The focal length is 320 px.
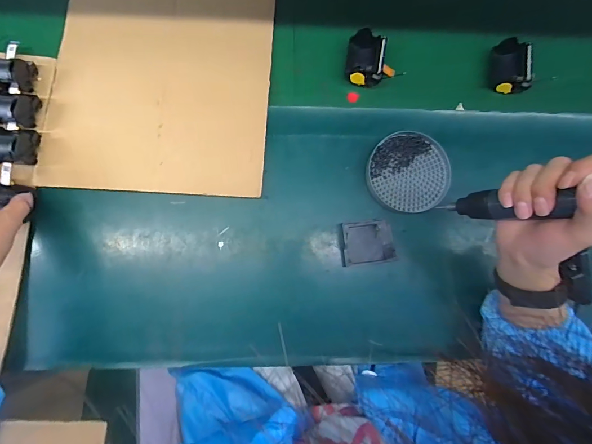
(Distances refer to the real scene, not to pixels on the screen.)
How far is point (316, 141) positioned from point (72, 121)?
34.0cm

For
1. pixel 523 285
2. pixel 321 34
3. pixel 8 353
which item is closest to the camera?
pixel 523 285

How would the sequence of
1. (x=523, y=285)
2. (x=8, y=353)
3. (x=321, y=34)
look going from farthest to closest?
(x=321, y=34) > (x=8, y=353) > (x=523, y=285)

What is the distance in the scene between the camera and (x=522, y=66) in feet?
1.550

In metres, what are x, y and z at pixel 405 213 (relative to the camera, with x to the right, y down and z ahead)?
(0.153, -0.012, 0.450)

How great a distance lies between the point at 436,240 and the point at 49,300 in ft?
1.738

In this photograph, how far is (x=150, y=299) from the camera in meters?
0.433

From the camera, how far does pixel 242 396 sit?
19.24 inches

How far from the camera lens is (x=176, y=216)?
1.444 feet

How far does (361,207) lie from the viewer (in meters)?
0.451

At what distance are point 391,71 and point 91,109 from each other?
0.442m

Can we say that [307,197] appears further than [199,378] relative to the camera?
No

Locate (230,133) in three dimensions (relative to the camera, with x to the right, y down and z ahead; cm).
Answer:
(-9.2, -12.3, 45.2)

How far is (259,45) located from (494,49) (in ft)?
1.190

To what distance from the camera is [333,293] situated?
1.453ft

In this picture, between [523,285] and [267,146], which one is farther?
[267,146]

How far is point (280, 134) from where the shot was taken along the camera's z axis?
463 mm

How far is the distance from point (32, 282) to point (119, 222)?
5.24 inches

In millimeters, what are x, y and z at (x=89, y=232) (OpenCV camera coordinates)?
(-278, 14, 435)

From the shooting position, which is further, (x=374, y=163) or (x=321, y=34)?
(x=321, y=34)

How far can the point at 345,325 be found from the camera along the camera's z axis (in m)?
0.439

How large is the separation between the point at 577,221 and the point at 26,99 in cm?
62.6

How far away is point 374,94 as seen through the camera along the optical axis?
49.1cm
